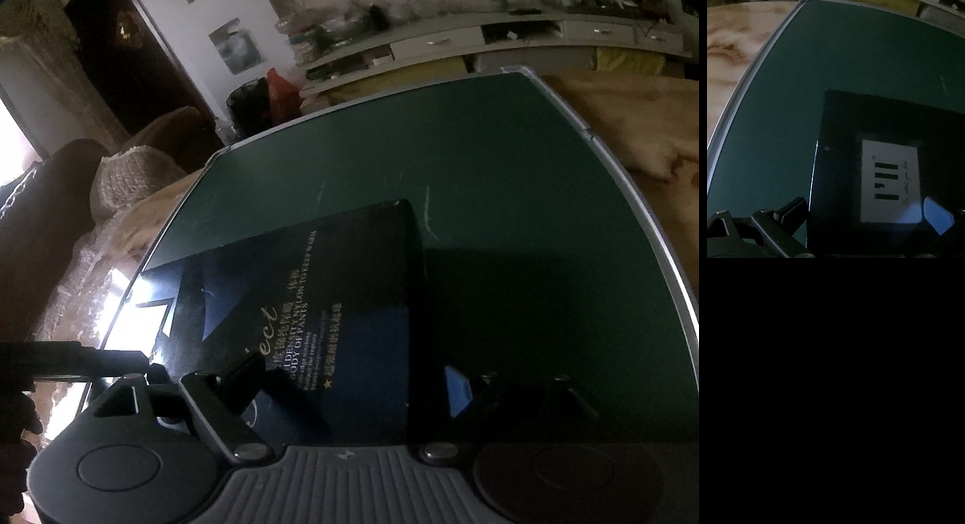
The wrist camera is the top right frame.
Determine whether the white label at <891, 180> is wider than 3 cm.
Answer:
yes
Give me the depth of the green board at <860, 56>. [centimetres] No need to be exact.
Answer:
28 cm
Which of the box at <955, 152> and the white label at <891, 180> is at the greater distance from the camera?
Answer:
the box
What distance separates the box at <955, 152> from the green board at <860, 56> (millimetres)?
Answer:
197 mm
